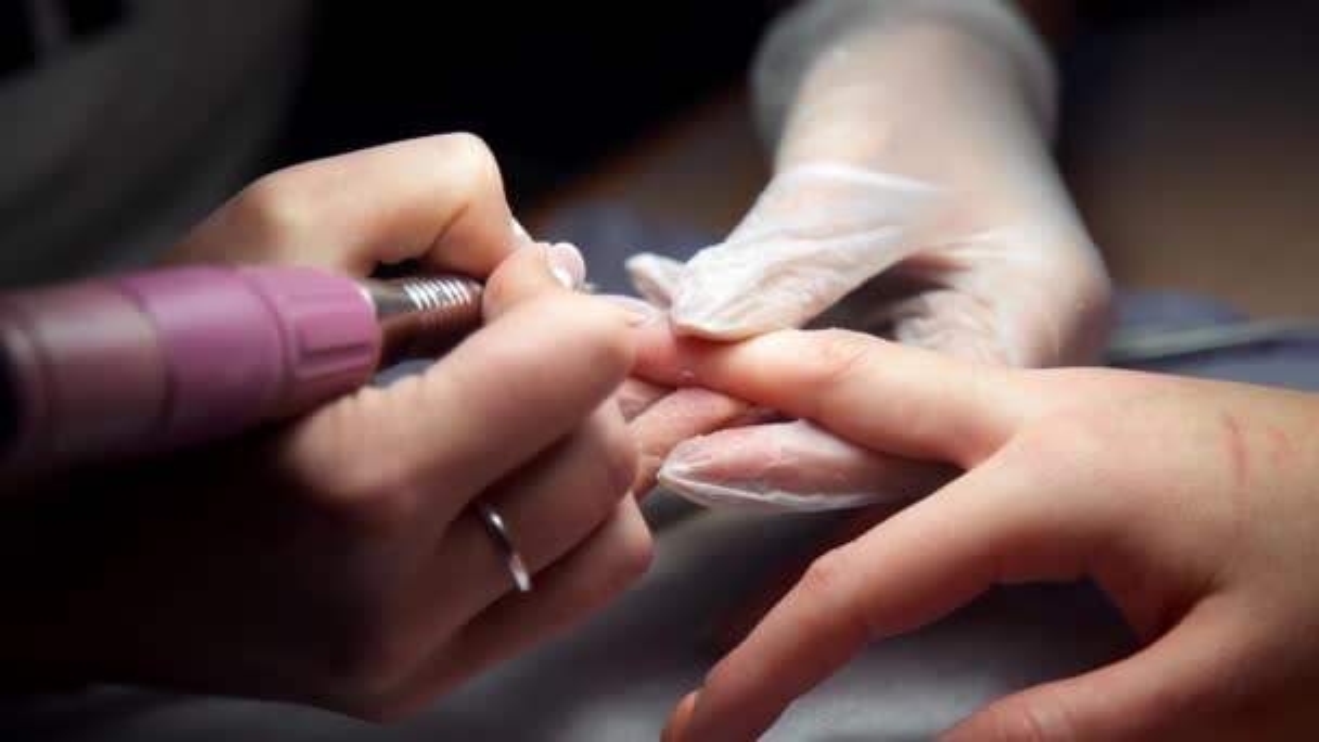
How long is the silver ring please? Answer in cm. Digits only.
1.8
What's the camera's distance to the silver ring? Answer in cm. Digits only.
34.3
